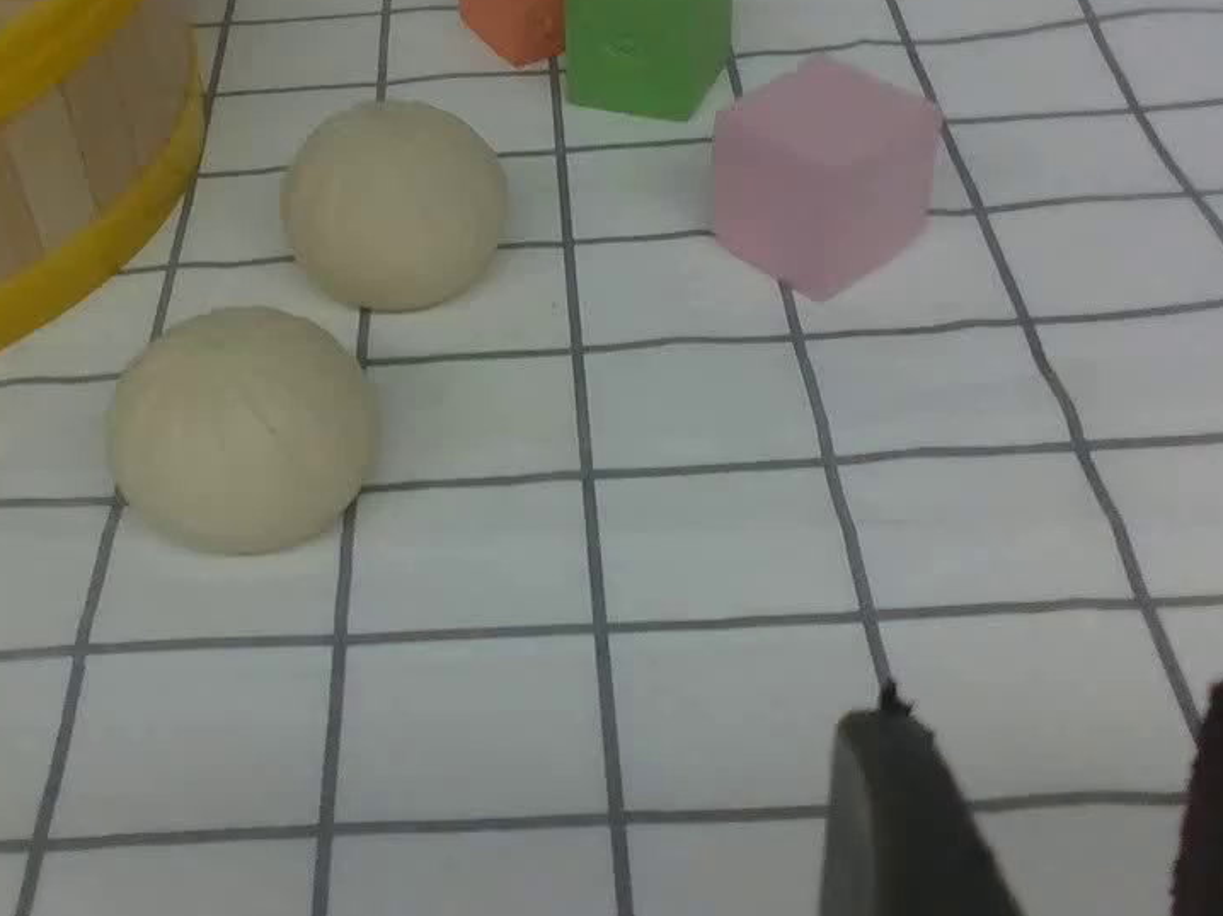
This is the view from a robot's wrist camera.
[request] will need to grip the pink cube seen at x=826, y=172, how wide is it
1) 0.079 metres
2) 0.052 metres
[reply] 2
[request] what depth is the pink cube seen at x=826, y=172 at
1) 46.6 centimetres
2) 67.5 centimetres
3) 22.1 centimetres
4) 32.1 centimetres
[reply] 4
